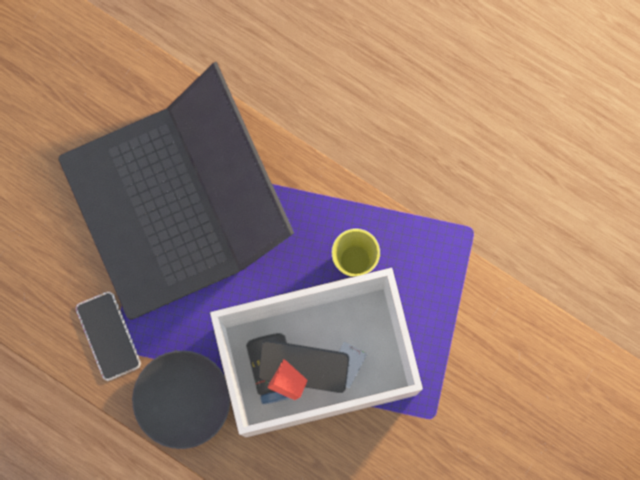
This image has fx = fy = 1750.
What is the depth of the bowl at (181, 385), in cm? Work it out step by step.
Real size ≈ 16.5 cm
Endpoints: (181, 351), (181, 448)
Apparent size = 448 − 351 = 97 px
Distance from the camera = focal length × real size ÷ apparent size = 1750 × 16.5 ÷ 97 = 297.7 cm
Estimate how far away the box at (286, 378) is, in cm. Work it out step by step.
Real size ≈ 5.4 cm
Endpoints: (275, 373), (303, 387)
Apparent size = √((303 − 275)² + (387 − 373)²) = 31 px
Distance from the camera = focal length × real size ÷ apparent size = 1750 × 5.4 ÷ 31 = 304.8 cm
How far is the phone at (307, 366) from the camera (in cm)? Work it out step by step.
Real size ≈ 14.8 cm
Endpoints: (260, 359), (347, 373)
Apparent size = √((347 − 260)² + (373 − 359)²) = 88 px
Distance from the camera = focal length × real size ÷ apparent size = 1750 × 14.8 ÷ 88 = 294.3 cm
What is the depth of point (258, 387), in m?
2.961
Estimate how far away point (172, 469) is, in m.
3.685
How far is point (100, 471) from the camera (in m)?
3.686
